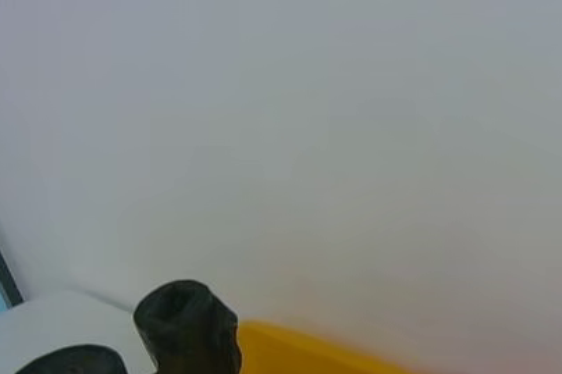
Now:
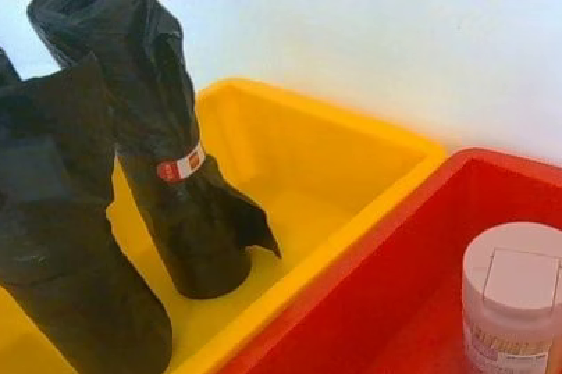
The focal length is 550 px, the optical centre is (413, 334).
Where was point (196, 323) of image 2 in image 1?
out of view
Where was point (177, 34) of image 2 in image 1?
[235, 324]
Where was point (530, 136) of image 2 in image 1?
[489, 373]
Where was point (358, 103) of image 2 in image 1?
[352, 342]
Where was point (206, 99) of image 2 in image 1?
hidden
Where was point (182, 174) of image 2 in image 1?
out of view
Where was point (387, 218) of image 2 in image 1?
out of view
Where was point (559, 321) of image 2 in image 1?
out of view
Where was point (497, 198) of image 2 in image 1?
out of view
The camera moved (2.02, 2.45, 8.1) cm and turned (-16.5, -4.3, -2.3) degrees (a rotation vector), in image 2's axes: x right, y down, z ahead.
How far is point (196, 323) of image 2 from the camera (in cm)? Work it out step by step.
Match in image 1: out of view, so can't triangulate
Depth by eye ≈ 31.7 cm
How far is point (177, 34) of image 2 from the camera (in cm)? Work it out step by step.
Match in image 1: (235, 324)
Lens distortion: small
With the camera's turn undone = (235, 324) rotated by (16.5, 4.3, 2.3) degrees = (276, 155)
Shift in y = 155 - 34 = 121 px
Pixels from centre = 155 - 334 = -179 px
Depth = (focal length * move down - pixels from centre * move ahead) / shift = (550 * 2.45 - (-179) * 8.1) / 121 = (1347.5 - (-1449.9)) / 121 = 2797.4 / 121 = 23.1 cm
